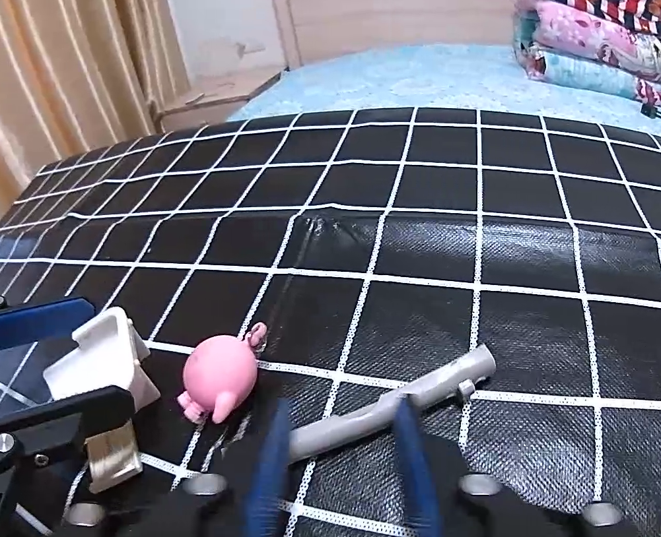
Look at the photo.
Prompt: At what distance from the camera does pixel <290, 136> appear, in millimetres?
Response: It's roughly 306 mm from the lens.

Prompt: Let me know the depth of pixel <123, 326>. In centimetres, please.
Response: Around 14.9 cm.

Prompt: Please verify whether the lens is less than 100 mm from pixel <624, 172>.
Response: no

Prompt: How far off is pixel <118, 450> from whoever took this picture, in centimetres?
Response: It's 13.2 cm away.

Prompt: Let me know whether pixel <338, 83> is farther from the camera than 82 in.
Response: no

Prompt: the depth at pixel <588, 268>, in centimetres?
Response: Roughly 15.8 cm from the viewpoint.

